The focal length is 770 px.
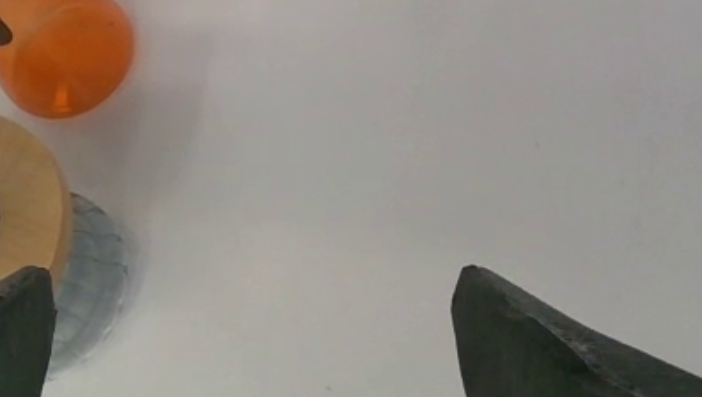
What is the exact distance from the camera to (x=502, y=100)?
42.5 centimetres

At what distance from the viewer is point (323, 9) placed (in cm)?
45.9

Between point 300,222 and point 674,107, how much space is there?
20.1cm

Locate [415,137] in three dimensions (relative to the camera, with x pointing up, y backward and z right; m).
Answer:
(0.033, -0.423, 0.034)

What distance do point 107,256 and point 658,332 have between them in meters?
0.276

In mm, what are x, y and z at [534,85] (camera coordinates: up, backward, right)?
(61, -425, 97)

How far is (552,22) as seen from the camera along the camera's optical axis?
1.438 feet

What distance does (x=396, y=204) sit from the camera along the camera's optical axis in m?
0.410

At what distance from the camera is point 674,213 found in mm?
393

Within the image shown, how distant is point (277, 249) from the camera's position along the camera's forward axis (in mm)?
409

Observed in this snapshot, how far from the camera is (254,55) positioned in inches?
17.85

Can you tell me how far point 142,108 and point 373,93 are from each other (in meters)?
0.138

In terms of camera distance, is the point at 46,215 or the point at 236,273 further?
the point at 236,273

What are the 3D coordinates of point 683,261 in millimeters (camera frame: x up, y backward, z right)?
(-30, -384, 157)

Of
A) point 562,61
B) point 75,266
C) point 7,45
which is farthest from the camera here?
point 562,61

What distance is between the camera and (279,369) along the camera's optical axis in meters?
0.387

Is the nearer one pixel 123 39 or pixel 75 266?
pixel 75 266

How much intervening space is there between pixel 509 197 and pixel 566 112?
57mm

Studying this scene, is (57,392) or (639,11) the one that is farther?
(639,11)

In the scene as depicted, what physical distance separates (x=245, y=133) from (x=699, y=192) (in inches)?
9.30

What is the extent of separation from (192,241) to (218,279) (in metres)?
0.027

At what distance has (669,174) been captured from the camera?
40.0cm

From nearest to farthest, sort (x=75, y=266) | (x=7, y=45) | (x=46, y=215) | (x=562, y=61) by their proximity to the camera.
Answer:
(x=46, y=215) < (x=75, y=266) < (x=7, y=45) < (x=562, y=61)
